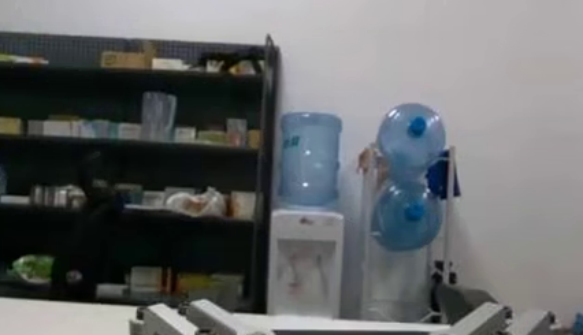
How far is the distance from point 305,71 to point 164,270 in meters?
1.16

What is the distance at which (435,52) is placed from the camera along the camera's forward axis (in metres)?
2.17

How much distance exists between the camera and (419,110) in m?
1.73

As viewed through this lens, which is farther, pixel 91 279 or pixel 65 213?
pixel 65 213

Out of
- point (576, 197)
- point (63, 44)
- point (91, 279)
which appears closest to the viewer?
point (91, 279)

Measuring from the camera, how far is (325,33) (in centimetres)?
220.9

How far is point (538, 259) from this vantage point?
2.10 m

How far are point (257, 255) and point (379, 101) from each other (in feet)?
3.07

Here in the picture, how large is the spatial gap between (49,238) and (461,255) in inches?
77.66

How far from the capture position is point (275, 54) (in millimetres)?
2186

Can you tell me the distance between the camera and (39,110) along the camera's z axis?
2.27 m

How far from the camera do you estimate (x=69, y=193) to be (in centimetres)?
201.4

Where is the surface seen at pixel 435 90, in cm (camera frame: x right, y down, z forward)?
(70.8, -37.3, 216.3)

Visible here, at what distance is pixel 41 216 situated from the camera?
217.1 centimetres

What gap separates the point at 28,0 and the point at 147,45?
2.310ft

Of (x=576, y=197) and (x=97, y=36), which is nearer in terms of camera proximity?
(x=576, y=197)

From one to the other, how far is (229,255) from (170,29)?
3.743 feet

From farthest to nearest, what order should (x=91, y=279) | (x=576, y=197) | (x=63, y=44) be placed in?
(x=63, y=44)
(x=576, y=197)
(x=91, y=279)

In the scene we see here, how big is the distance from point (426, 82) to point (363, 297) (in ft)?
3.51

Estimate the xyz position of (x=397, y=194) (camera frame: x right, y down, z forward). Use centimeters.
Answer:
(43.5, 11.2, 180.5)

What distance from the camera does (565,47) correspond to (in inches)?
83.67

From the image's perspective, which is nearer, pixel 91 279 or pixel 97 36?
pixel 91 279

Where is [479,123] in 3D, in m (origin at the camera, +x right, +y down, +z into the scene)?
(0.922, -0.213, 2.143)
